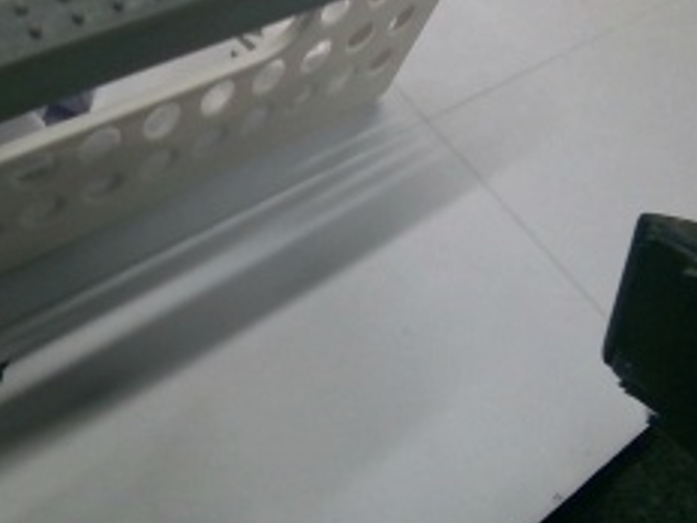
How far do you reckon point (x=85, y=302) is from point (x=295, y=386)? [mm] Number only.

56

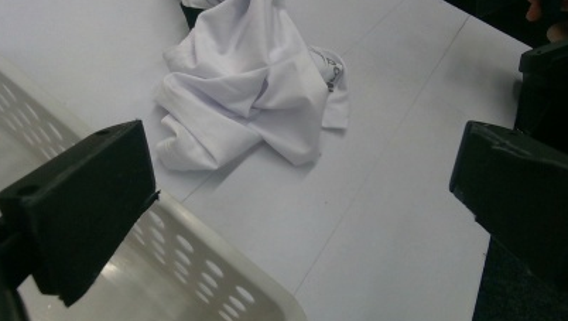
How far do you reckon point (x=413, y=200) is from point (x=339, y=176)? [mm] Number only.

66

